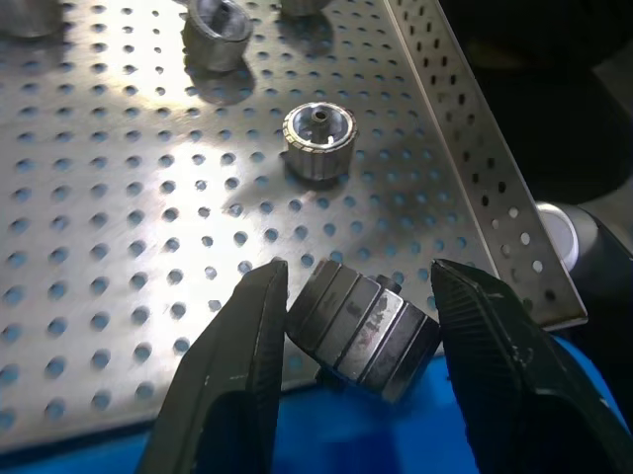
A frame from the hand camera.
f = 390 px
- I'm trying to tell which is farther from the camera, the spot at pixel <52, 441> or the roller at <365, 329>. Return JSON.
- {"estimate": "spot at pixel <52, 441>"}
